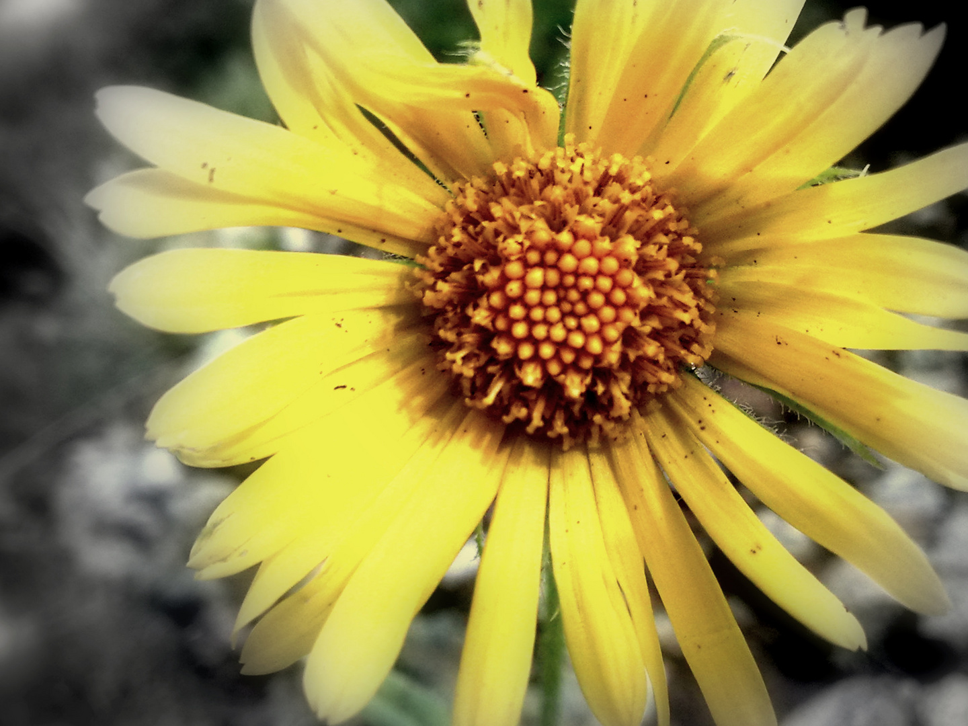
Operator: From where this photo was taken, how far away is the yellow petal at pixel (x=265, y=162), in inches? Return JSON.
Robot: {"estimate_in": 2.2}
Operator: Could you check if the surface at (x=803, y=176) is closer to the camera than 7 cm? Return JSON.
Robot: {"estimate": true}
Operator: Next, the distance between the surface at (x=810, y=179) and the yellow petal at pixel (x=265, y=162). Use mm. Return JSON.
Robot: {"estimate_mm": 32}
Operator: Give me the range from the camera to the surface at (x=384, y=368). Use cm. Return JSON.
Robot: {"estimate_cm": 6.4}
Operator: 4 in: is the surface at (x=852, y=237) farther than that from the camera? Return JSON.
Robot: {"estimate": false}
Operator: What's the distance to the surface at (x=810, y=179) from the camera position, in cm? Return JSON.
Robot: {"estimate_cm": 5.6}
